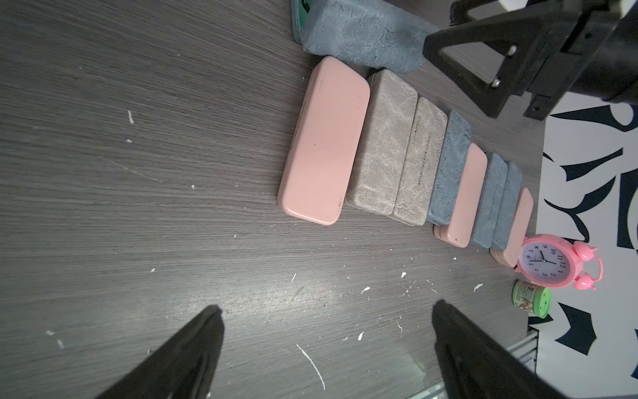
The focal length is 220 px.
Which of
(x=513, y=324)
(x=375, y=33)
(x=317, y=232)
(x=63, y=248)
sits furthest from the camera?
(x=513, y=324)

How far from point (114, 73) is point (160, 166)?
71mm

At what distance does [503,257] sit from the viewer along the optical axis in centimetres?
45.6

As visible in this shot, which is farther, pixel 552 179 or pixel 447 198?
pixel 552 179

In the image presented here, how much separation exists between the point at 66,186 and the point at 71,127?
4.0 centimetres

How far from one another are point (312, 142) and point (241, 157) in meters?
0.07

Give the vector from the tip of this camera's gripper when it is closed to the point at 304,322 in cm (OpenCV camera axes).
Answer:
(-2.3, 9.2, 16.7)

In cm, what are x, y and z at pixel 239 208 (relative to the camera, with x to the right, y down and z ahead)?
(-8.4, 1.5, 22.1)

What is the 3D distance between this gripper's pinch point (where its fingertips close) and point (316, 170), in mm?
146

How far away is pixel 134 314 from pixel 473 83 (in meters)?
0.32

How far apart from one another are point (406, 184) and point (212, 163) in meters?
0.23

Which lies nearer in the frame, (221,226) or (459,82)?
(459,82)

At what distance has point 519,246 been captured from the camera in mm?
481

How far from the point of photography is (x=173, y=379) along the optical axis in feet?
0.23

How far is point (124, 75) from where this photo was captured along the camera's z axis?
174 mm

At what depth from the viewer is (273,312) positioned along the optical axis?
0.24 meters

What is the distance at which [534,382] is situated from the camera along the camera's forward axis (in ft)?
0.20

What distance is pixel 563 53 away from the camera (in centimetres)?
13.7

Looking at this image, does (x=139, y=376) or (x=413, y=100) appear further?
(x=413, y=100)

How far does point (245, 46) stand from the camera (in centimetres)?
21.7

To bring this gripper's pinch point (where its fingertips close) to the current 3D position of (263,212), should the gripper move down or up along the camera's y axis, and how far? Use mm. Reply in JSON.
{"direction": "up", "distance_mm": 31}

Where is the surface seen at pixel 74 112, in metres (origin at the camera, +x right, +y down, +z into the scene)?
(-0.182, -0.054, 0.162)

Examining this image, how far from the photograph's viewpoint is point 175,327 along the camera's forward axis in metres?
0.20

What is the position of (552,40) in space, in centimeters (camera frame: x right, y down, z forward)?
(13.5, -8.4, 13.1)

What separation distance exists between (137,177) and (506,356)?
244 millimetres

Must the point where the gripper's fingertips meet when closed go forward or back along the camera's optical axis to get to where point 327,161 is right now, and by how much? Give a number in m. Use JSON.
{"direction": "forward", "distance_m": 0.134}

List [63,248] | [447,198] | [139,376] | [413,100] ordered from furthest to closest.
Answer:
[447,198]
[413,100]
[63,248]
[139,376]
